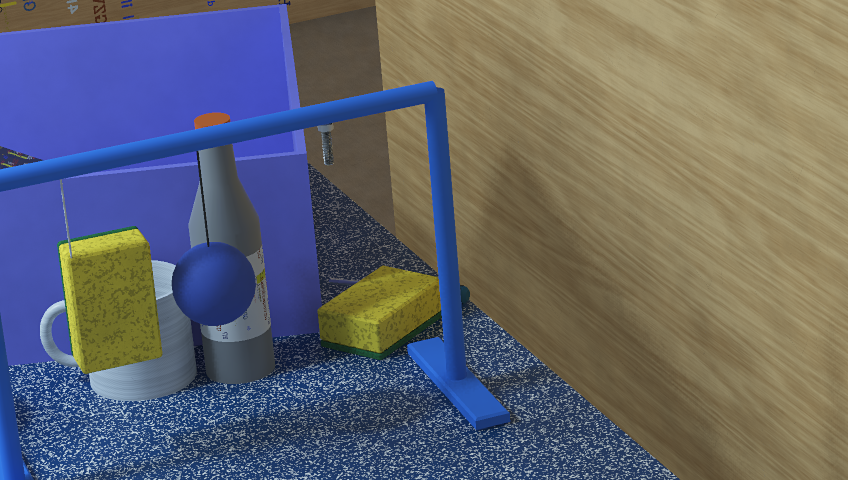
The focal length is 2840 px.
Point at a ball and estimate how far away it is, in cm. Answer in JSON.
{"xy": [213, 283], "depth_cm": 222.9}
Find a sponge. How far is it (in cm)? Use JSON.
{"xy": [110, 299], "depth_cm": 223.1}
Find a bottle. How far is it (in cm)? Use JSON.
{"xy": [241, 230], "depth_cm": 236.5}
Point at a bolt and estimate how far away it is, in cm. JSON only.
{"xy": [327, 143], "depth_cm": 225.3}
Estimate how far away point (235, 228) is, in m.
2.363
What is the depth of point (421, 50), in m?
3.232
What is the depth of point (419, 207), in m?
3.357
